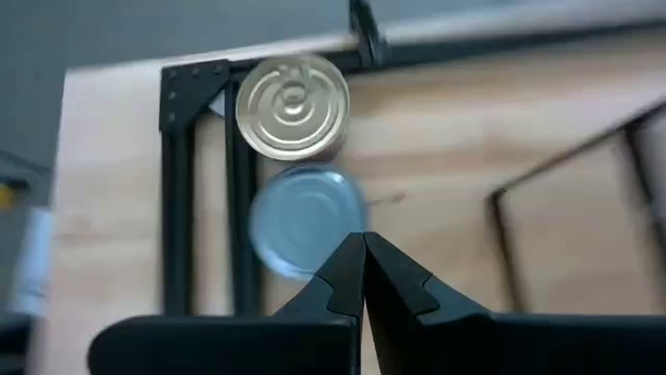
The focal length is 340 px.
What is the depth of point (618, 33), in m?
0.281
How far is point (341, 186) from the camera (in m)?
0.250
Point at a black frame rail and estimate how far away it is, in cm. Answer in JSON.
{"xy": [239, 198], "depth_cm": 27.7}
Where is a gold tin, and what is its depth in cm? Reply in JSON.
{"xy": [293, 93], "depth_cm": 25.4}
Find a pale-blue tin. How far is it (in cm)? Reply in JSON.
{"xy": [307, 221], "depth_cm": 24.4}
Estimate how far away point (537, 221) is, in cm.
26.1
